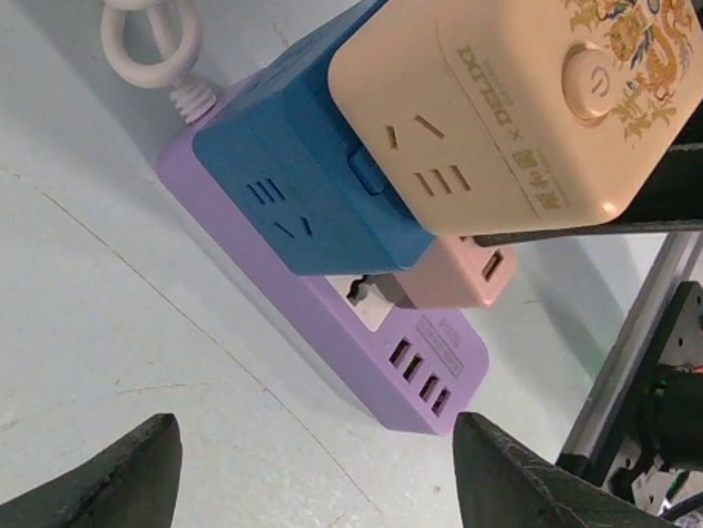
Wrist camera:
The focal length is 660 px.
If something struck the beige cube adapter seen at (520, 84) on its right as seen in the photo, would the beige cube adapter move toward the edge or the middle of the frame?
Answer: the middle
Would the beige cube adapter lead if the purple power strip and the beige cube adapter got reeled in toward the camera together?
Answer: yes
